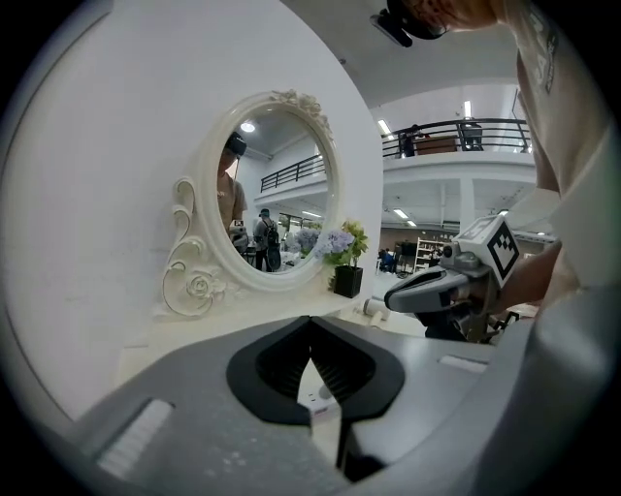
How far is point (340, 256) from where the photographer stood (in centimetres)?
52.5

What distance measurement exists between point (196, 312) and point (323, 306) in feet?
1.27

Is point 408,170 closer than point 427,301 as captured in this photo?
No

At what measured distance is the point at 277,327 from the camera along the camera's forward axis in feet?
0.28

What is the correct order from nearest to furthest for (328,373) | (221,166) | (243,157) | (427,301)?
(328,373), (427,301), (221,166), (243,157)

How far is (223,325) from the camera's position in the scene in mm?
299

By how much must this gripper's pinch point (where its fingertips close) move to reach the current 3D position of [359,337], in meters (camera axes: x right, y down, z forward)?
(0.019, -0.003, -0.040)

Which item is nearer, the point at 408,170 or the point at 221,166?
the point at 221,166

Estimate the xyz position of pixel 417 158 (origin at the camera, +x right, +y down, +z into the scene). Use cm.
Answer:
(214.9, -175.4, 229.3)

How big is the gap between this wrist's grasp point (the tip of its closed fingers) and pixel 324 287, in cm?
53.2

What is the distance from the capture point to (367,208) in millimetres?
857

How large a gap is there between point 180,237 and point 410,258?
7041 mm

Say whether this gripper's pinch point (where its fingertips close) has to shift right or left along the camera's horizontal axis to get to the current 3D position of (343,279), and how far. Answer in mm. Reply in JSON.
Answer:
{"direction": "right", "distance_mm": 133}

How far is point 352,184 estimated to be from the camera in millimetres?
695

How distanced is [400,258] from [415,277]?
6752 millimetres

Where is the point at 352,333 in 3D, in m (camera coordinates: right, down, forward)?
(0.025, 0.052, 0.076)

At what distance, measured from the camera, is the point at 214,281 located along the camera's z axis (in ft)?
1.01

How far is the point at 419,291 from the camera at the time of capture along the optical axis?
0.14 meters

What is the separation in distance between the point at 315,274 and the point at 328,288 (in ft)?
0.42

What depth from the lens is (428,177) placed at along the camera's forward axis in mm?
2242

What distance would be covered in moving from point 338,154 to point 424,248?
22.269 feet

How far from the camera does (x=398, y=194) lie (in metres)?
3.47

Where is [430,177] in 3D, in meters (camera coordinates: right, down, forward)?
(2.313, -1.312, 2.213)

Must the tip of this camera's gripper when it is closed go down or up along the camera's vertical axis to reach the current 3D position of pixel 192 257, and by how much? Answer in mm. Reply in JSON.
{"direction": "up", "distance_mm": 27}

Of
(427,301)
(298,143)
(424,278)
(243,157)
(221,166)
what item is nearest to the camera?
(427,301)

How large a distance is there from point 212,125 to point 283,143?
24.0cm

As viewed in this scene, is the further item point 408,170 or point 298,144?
point 408,170
